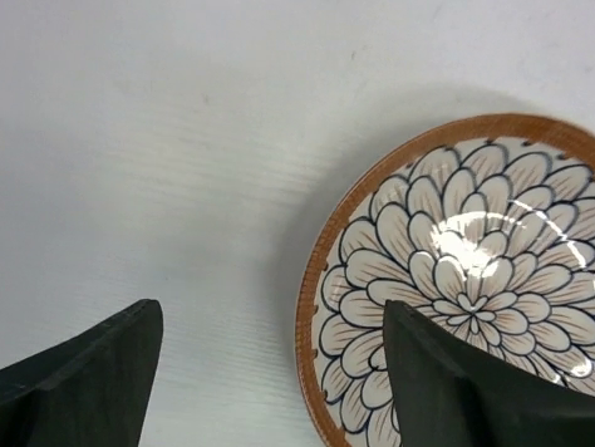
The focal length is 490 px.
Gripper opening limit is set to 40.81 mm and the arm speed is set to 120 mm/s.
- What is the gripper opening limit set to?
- The gripper opening limit is set to 40.81 mm.
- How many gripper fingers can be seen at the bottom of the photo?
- Two fingers
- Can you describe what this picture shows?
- Two black gripper fingers are above a pale surface, with a round brown-rimmed dish covered in a black and white petal pattern on the right.
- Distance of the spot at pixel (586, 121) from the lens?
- about 10.6 inches
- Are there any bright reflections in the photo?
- Yes, light is glaring off the shiny surface of the round patterned dish.
